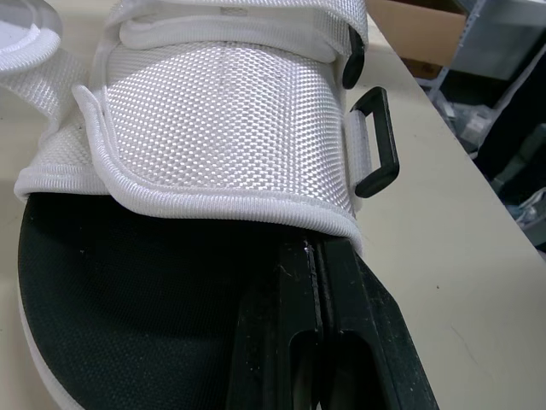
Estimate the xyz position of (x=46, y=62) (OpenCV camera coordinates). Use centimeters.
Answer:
(-7.1, -4.5, 10.5)

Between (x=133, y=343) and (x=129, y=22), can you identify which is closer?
(x=133, y=343)

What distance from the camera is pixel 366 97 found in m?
0.11

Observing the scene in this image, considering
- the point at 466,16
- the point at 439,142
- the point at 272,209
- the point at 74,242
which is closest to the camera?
the point at 272,209

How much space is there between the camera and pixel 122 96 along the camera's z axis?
10.2 cm

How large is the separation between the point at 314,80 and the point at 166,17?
5.1 centimetres

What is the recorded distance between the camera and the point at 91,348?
83 millimetres

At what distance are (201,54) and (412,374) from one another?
101 millimetres

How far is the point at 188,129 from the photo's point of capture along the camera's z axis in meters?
0.09

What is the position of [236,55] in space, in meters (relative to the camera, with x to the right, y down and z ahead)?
(-0.012, -0.047, 0.105)

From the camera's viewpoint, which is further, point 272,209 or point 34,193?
point 34,193

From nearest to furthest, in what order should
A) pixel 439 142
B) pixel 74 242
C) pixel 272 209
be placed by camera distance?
1. pixel 272 209
2. pixel 74 242
3. pixel 439 142

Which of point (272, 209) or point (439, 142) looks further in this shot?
point (439, 142)

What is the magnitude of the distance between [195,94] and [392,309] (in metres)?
0.07

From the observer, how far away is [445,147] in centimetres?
21.6

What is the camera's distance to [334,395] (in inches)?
2.42

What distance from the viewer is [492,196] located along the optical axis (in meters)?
0.19

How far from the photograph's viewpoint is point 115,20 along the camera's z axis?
11.5cm

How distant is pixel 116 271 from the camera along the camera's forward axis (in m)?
0.10

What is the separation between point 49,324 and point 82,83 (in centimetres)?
7.7

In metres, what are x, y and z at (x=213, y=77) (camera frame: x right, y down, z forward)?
(-0.018, -0.038, 0.099)

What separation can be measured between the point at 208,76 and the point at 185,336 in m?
0.07

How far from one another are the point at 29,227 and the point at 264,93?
0.08 m
